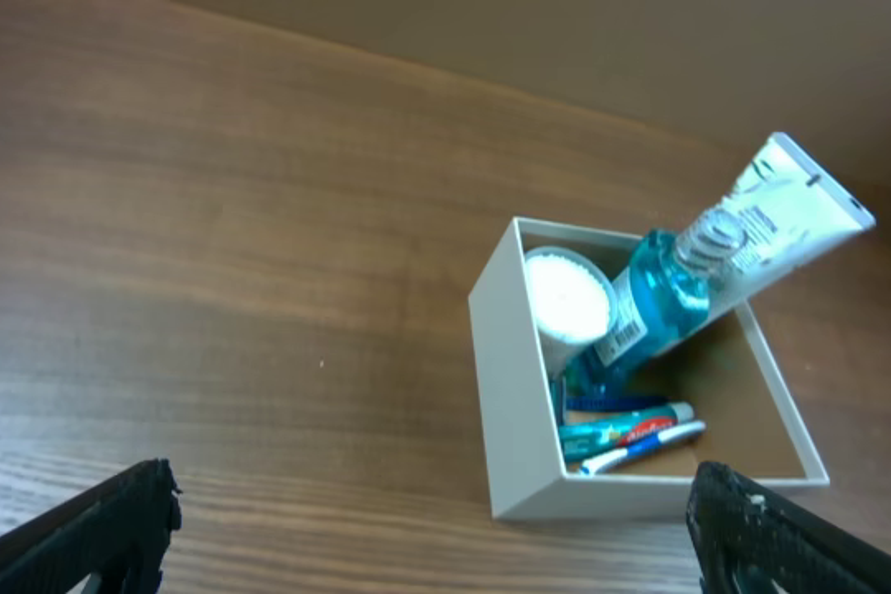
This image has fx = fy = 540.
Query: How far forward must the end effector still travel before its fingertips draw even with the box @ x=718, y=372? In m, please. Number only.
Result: 0.279
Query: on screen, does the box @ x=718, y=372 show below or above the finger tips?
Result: above
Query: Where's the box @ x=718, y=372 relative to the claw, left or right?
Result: right
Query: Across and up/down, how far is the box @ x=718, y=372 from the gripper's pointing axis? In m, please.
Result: 0.223 right, 0.163 down
